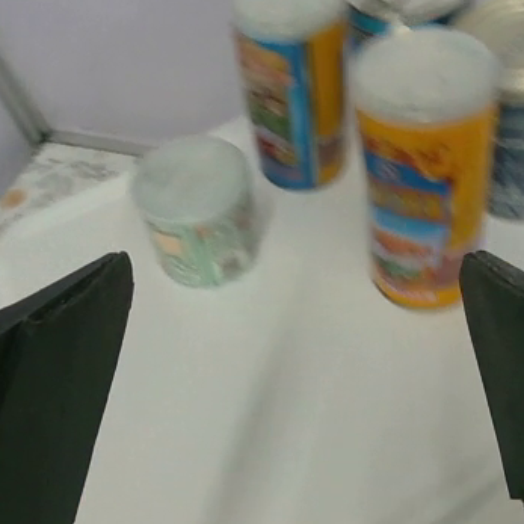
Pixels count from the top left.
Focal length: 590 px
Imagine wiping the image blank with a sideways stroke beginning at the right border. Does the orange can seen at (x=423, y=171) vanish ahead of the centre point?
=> Yes
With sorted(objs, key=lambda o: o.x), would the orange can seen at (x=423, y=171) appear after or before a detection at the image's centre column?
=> After
